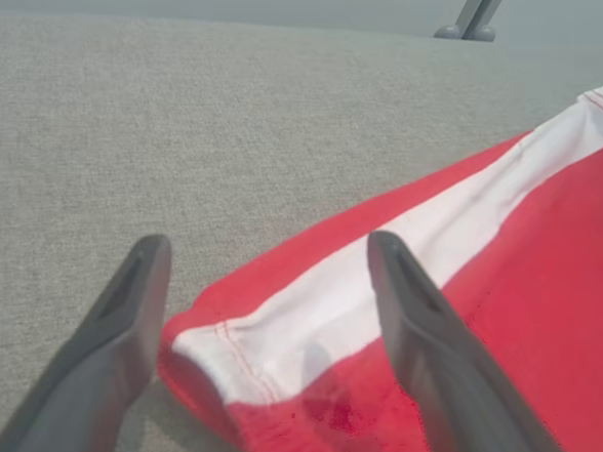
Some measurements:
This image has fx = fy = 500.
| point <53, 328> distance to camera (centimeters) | 15 |
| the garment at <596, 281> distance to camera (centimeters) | 22 |
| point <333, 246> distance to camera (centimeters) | 18 |
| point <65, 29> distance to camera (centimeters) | 26 |
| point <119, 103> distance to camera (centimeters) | 23 |
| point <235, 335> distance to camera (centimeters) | 13 |
